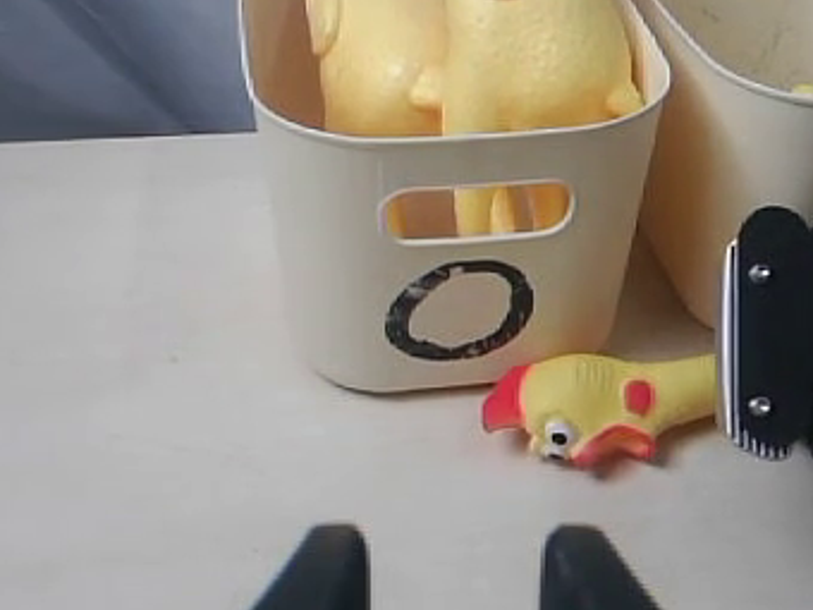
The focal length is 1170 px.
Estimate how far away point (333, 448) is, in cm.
51.8
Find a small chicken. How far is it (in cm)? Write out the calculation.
Location: (584, 407)
Opposite edges: (600, 355), (600, 465)
Apparent span = 465 − 355 = 110 px
True span ≈ 4.7 cm
Depth = focal length × true span ÷ apparent span = 1170 × 4.7 ÷ 110 = 50.0 cm
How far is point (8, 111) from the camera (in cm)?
101.8
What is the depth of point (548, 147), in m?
0.455
